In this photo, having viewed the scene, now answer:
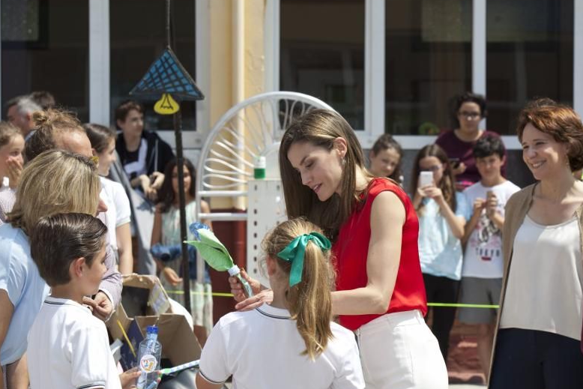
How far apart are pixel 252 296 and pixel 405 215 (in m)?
0.58

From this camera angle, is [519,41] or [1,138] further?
[519,41]

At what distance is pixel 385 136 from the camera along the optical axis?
1174 cm

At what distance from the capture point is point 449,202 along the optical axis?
11.7m

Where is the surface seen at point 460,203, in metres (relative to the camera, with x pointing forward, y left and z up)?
(11.71, -1.14, -0.06)

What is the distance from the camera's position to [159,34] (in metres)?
14.4

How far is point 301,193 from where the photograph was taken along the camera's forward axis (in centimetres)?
583

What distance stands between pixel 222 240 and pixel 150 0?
106 inches

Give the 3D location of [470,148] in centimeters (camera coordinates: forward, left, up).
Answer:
(1261, -129, 33)

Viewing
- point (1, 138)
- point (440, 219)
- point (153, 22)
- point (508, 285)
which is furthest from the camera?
point (153, 22)

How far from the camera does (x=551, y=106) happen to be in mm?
6975

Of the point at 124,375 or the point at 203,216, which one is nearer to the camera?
the point at 124,375

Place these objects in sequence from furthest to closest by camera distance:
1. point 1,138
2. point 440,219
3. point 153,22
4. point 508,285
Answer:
point 153,22 > point 440,219 > point 1,138 > point 508,285

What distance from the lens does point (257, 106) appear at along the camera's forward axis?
1273 centimetres

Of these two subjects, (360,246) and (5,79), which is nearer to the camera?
(360,246)

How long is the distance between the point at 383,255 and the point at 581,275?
173cm

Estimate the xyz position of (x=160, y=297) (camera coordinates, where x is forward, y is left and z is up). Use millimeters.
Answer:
(8366, 625, -495)

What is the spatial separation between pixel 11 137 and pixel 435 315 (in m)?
4.09

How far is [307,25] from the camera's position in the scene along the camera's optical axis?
47.3 ft

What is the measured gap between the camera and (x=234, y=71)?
43.9 feet

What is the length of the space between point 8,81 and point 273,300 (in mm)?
9867

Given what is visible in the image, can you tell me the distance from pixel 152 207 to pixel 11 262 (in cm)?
682

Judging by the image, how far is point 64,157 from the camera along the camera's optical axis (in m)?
5.65
